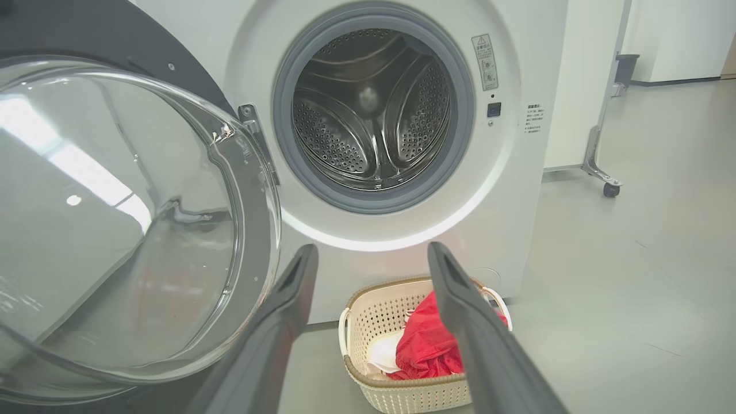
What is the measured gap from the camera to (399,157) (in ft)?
1.64

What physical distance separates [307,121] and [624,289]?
2.582 ft

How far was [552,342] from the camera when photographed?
0.55 metres

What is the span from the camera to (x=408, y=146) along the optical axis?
1.608 feet

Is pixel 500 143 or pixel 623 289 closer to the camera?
pixel 500 143

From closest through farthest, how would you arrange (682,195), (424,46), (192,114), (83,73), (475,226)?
1. (83,73)
2. (192,114)
3. (424,46)
4. (475,226)
5. (682,195)

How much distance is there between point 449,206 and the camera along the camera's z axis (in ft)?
1.71

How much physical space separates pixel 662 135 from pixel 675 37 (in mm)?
1615

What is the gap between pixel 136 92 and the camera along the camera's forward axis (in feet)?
0.71

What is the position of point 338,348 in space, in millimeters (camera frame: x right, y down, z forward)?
(-67, 272, 603)

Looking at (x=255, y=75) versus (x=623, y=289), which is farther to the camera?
(x=623, y=289)

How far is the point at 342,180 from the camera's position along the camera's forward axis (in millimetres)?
509

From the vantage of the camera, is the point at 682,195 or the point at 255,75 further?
the point at 682,195

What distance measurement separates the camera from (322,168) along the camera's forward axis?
49.5cm

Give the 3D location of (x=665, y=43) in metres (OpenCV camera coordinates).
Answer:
(2.468, -1.495, 2.171)

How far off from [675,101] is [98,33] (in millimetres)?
3177

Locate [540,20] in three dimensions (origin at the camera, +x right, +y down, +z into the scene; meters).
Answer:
(0.229, -0.272, 0.365)

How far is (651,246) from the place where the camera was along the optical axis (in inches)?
29.33

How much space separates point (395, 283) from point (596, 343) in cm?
41.0

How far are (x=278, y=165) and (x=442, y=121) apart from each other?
0.28 meters

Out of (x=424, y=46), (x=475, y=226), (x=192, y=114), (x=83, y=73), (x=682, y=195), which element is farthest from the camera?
(x=682, y=195)

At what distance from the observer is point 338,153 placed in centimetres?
49.5

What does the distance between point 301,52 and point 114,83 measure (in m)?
0.25
